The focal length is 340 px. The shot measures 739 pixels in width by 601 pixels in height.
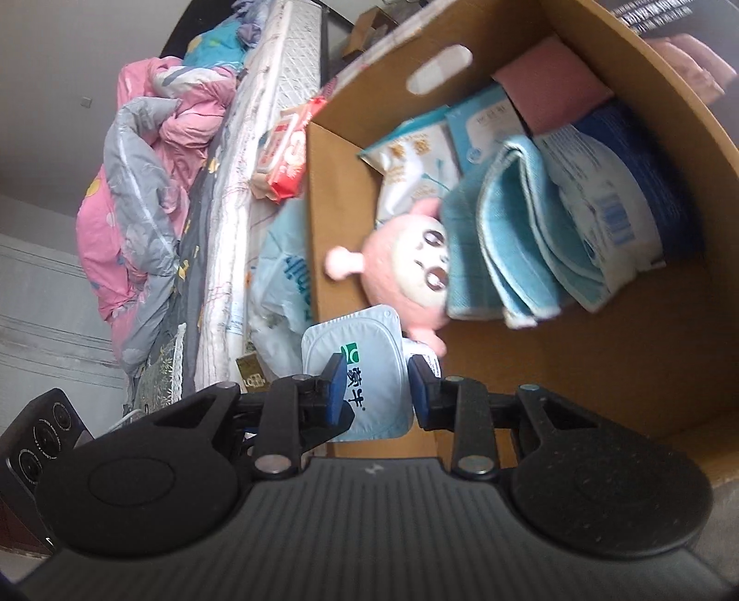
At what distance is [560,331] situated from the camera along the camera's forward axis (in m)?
0.230

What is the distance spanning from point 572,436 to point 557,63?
314 mm

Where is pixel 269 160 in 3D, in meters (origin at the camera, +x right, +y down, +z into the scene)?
(-0.182, -0.208, 0.553)

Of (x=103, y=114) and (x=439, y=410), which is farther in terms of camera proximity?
(x=103, y=114)

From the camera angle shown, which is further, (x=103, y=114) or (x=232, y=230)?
(x=103, y=114)

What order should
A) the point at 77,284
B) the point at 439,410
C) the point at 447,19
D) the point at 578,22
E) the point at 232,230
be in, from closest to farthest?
1. the point at 439,410
2. the point at 578,22
3. the point at 447,19
4. the point at 232,230
5. the point at 77,284

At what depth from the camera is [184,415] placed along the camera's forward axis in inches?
2.93

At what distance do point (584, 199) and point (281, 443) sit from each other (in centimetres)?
23.0

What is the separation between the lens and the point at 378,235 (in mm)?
274

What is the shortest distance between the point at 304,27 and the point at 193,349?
51.68 inches

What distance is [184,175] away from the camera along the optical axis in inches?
44.07

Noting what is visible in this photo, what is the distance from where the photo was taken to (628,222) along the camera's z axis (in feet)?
0.563

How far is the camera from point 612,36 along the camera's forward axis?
0.447ft

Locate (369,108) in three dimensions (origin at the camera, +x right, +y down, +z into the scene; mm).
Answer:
(-5, -185, 340)

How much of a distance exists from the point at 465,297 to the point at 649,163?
168 mm

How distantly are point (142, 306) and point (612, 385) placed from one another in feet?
4.210

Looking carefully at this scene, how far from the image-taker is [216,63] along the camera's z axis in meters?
1.054

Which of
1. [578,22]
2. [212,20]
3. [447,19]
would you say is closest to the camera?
[578,22]

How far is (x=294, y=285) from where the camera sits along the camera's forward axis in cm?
30.5

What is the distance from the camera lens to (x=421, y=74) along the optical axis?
0.306 m

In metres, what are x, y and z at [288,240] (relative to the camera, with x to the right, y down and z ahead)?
(-0.088, -0.042, 0.349)

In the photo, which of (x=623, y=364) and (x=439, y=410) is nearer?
(x=439, y=410)

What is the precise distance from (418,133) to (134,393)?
1.636 meters
